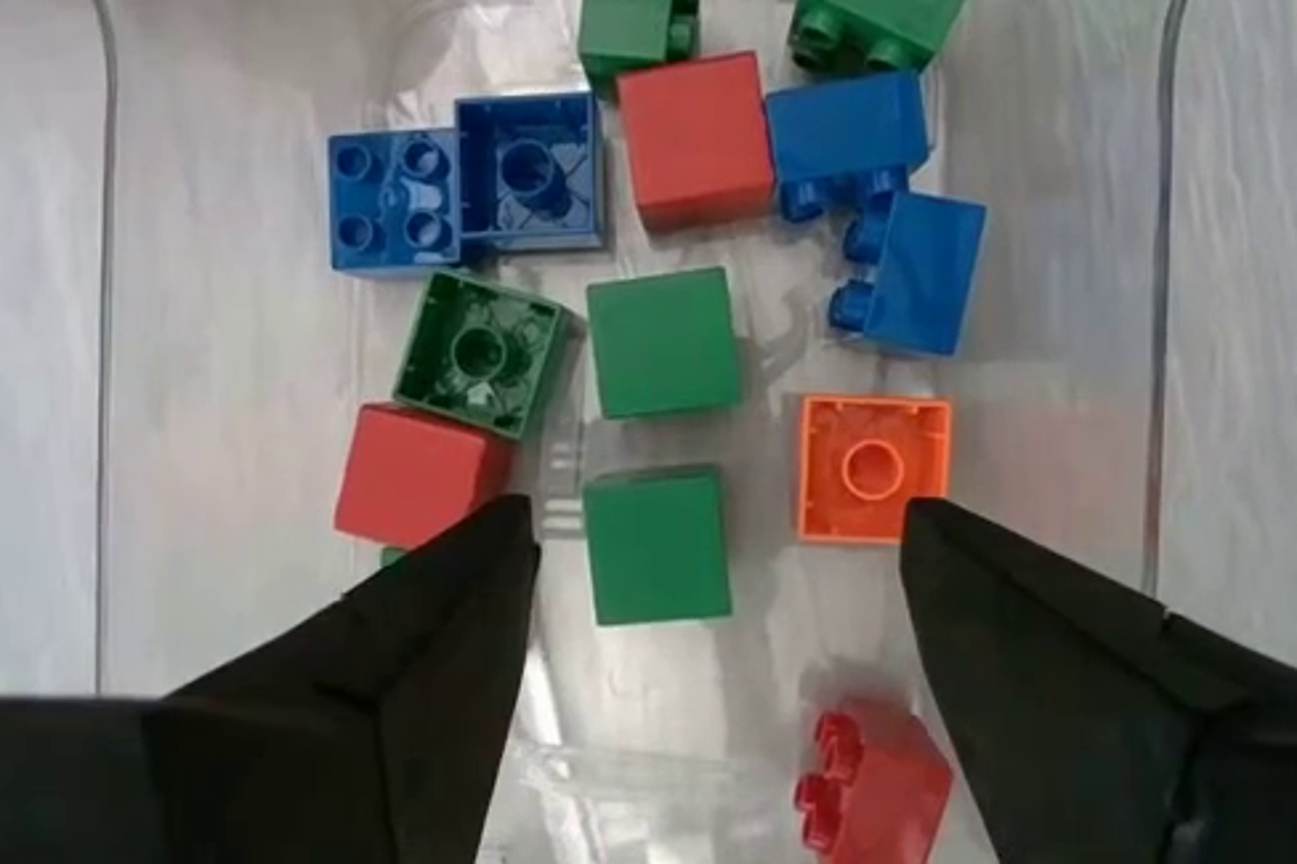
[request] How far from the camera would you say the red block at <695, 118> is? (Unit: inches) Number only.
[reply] 7.3
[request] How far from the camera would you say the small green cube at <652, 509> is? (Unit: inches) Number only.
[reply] 7.5
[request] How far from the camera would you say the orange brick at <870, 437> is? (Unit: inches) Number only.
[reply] 7.6
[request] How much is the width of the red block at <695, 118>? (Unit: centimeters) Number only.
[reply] 3.0
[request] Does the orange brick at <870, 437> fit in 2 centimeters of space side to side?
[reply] No
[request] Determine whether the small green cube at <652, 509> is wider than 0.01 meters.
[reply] Yes
